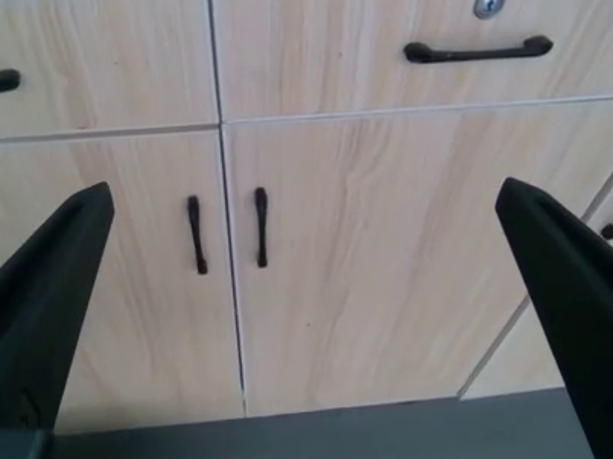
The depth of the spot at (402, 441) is 45.5 inches.
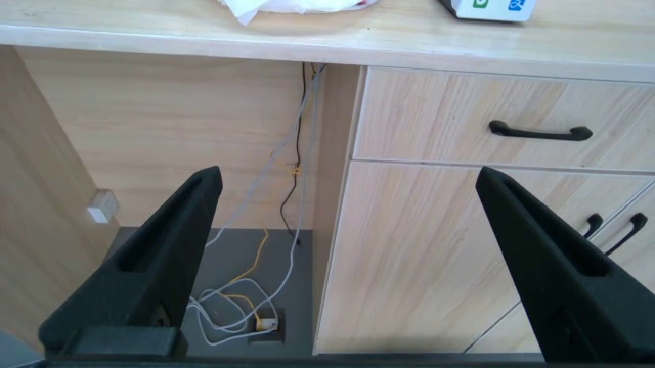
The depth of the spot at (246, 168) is 43.6 inches.
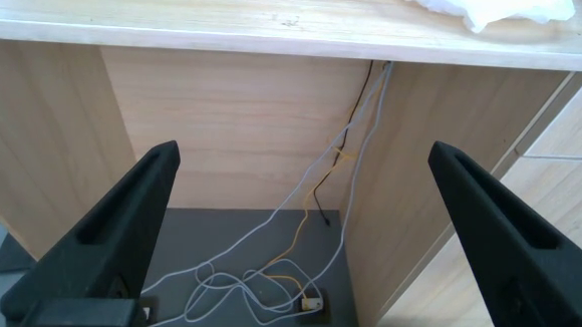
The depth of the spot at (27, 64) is 22.9 inches.
